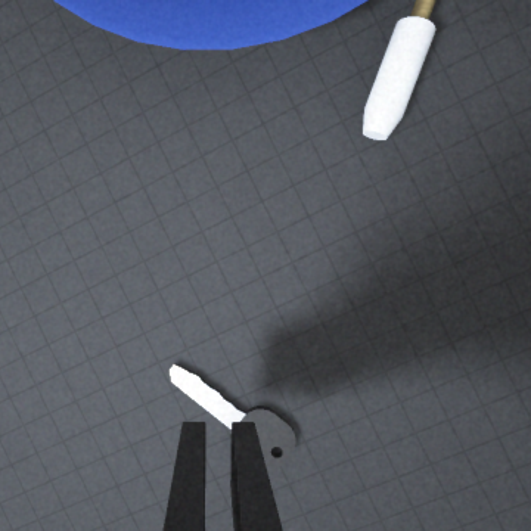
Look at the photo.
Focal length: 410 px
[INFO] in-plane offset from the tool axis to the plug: right: 5.3 cm, up: 10.3 cm
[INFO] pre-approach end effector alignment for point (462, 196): right: 7.9 cm, up: 6.6 cm
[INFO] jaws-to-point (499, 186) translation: right: 8.9 cm, up: 7.0 cm, forward: 3.5 cm
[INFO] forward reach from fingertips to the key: 3.1 cm
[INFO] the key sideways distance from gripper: right: 0.4 cm
